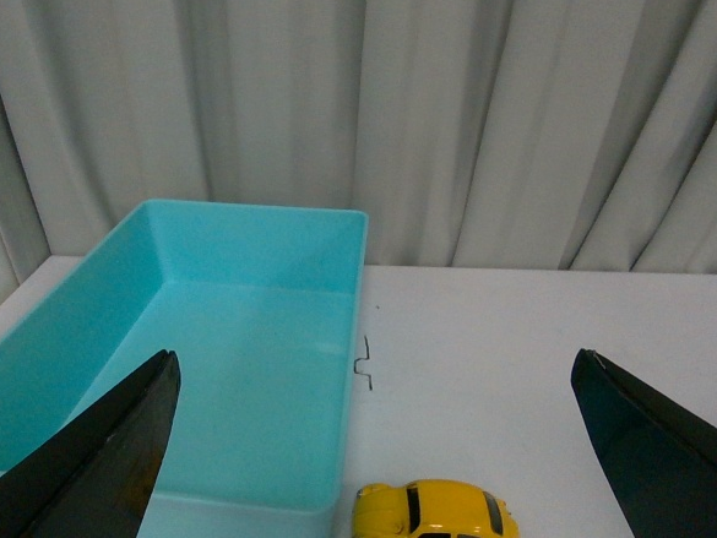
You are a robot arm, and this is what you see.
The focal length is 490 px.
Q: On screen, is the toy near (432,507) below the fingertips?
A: yes
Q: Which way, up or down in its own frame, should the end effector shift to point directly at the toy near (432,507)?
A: down
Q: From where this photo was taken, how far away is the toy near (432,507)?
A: 30.1 centimetres
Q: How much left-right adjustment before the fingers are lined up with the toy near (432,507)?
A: right: 5.8 centimetres
